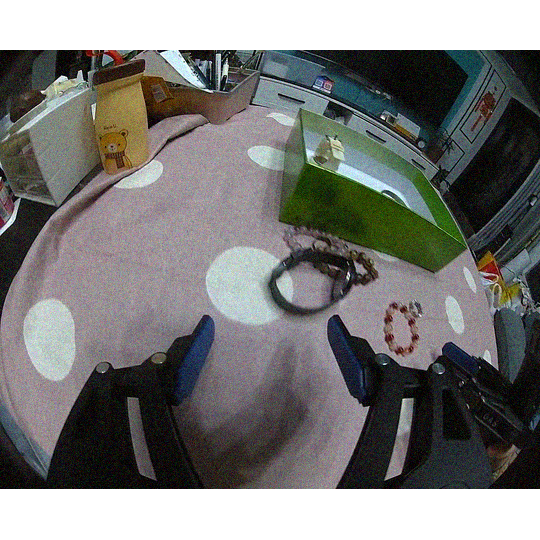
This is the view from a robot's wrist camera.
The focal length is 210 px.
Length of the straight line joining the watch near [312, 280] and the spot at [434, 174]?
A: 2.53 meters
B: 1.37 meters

A

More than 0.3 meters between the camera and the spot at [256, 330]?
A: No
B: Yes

A

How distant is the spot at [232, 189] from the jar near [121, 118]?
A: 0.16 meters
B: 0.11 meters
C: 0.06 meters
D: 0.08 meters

A

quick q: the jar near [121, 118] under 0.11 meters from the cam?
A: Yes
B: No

B

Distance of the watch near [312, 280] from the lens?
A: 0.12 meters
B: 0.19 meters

B

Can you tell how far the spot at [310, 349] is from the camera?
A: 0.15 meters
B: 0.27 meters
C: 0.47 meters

A

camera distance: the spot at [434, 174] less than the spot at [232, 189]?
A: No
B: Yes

A

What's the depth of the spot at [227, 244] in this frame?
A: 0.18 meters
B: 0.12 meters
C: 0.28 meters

A

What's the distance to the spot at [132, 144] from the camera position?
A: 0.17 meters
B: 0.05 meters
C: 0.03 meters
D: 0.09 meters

A

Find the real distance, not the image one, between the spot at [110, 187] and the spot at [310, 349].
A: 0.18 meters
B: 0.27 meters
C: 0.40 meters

B

